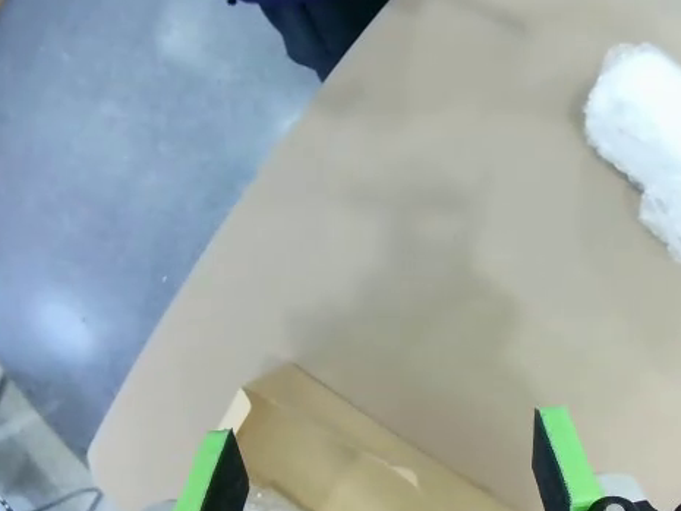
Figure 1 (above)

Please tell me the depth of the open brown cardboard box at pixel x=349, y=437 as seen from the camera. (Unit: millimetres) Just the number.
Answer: 345
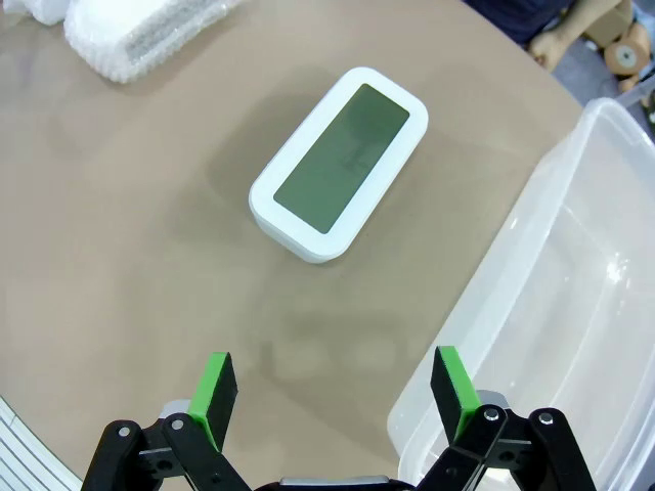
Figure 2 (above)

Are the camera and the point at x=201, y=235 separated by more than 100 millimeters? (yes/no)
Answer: yes
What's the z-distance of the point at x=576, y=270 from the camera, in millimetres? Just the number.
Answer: 304
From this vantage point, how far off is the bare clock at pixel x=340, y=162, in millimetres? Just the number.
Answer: 233
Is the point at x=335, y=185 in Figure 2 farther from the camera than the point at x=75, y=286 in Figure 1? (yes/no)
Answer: no
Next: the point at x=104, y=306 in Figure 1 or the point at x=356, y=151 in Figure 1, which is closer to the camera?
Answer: point at x=356, y=151 in Figure 1
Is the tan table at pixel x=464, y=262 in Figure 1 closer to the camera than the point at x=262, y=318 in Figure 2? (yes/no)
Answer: no
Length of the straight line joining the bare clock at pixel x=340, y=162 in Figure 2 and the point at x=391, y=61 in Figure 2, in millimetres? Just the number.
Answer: 145
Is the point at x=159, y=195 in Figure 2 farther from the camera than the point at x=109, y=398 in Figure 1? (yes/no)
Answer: no
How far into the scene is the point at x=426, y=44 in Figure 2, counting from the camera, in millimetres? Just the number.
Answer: 315
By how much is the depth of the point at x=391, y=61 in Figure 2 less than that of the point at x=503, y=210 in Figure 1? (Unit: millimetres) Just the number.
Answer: 80
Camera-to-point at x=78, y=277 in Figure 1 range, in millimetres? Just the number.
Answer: 1592
